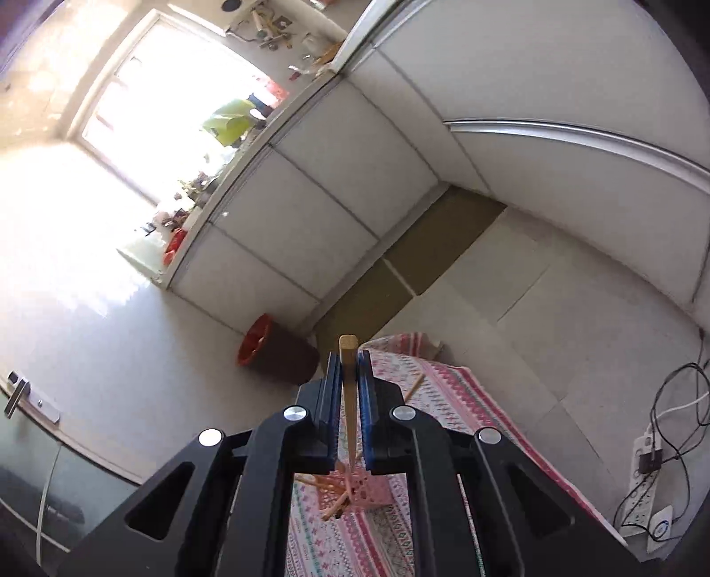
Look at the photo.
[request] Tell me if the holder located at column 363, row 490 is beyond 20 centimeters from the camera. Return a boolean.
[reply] true
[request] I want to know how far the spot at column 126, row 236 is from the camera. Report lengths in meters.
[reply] 1.036 meters
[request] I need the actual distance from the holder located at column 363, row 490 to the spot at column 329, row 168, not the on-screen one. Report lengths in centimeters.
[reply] 105.7 centimeters
